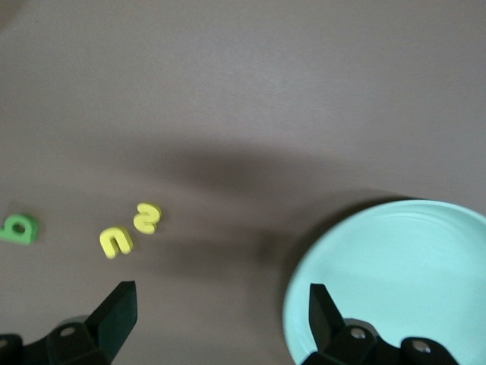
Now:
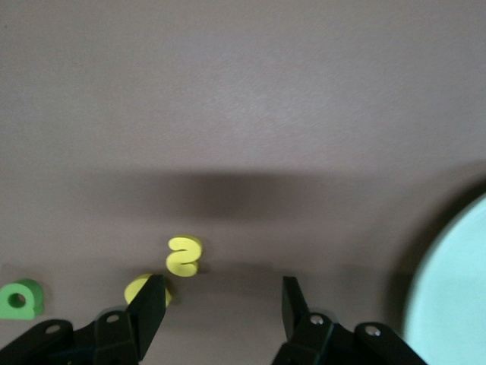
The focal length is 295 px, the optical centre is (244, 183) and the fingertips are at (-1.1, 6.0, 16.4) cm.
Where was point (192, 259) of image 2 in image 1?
[153, 222]
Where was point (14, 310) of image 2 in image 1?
[15, 236]
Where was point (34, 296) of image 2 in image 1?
[31, 227]
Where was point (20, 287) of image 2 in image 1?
[21, 218]
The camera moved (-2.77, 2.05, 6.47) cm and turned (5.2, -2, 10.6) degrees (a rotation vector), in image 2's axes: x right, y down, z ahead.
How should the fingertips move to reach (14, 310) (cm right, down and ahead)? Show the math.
Match in image 1: (15, 236)
Lens distortion: small
Without the rotation = (15, 236) rotated by (-5.2, 2, -10.6) degrees = (41, 303)
Parallax in x = 41 - 14 = 27 px
Pixels from centre = 41 - 244 = -203 px
Depth = (focal length * move right - pixels from centre * move ahead) / parallax = (295 * (-2.77) - (-203) * 6.47) / 27 = (-817.15 - (-1313.41)) / 27 = 496.26 / 27 = 18.4 cm
Right of the camera: about -14.6 cm
Down from the camera: about 8.0 cm
Offset = (right, down, depth) - fingertips = (-14.6, 8.0, 18.4) - (-1.1, 6.0, 16.4) = (-13.5, 2.0, 2.0) cm
Would closing now pinch that exact spot? no
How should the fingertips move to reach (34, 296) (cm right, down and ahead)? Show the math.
Match in image 1: (31, 227)
Lens distortion: small
Without the rotation = (31, 227) rotated by (-5.2, 2, -10.6) degrees = (56, 291)
Parallax in x = 56 - 34 = 22 px
Pixels from centre = 56 - 244 = -188 px
Depth = (focal length * move right - pixels from centre * move ahead) / parallax = (295 * (-2.77) - (-188) * 6.47) / 22 = (-817.15 - (-1216.36)) / 22 = 399.21 / 22 = 18.1 cm
Right of the camera: about -13.1 cm
Down from the camera: about 7.0 cm
Offset = (right, down, depth) - fingertips = (-13.1, 7.0, 18.1) - (-1.1, 6.0, 16.4) = (-12.0, 1.0, 1.7) cm
Would closing now pinch that exact spot? no
